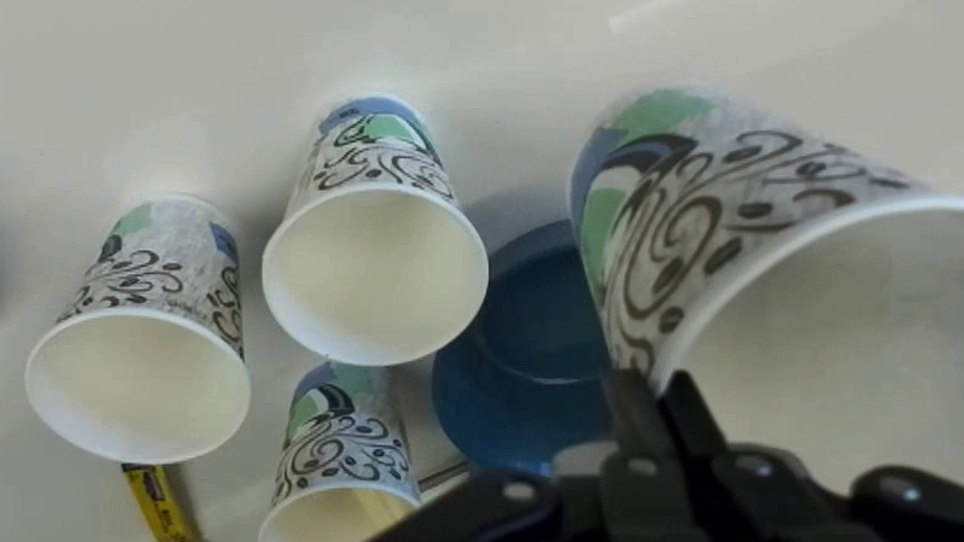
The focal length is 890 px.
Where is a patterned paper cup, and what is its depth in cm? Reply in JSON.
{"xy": [377, 256], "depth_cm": 40.8}
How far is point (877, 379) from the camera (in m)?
0.204
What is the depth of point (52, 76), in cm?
39.7
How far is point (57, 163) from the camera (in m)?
0.425
